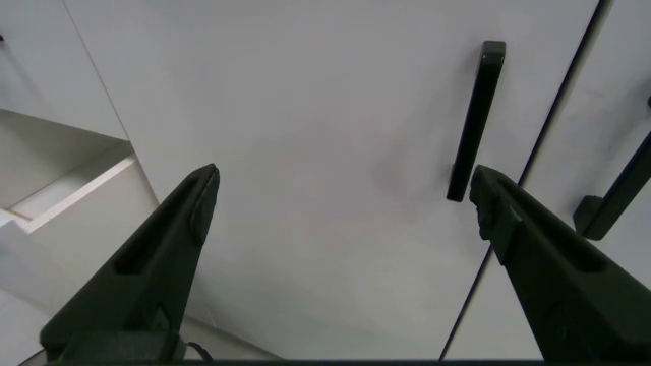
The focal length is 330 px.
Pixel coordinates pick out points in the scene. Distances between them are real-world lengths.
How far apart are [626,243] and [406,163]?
0.492 ft

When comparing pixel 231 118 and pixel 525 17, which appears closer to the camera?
pixel 525 17

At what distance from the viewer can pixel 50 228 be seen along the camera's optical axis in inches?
13.55

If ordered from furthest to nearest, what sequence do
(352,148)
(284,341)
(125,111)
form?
(284,341), (125,111), (352,148)

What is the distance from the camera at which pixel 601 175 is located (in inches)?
7.75

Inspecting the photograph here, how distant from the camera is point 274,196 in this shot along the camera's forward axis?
33.9 cm

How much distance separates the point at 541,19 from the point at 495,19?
21 millimetres

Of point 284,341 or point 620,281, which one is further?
point 284,341

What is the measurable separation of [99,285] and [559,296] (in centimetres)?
10.2

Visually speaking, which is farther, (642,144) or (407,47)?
(407,47)

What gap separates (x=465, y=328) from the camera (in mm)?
334

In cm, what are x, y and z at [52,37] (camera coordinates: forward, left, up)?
(32.4, 26.5, 14.2)

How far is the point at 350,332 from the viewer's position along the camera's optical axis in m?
0.434

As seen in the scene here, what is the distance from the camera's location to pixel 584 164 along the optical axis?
0.198m

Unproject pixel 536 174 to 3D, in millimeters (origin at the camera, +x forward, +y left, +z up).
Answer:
(213, -138, 5)

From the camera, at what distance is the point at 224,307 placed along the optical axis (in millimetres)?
563

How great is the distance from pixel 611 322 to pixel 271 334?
555 millimetres

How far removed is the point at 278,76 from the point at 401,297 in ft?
0.822

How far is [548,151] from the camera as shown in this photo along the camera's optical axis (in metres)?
0.202

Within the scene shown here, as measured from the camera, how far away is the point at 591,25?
0.537 ft

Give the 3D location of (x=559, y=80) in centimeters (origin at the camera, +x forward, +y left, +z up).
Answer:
(18.0, -12.9, 5.6)

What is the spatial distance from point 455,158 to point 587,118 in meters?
0.076

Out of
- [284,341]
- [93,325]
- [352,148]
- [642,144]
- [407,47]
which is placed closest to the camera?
[93,325]
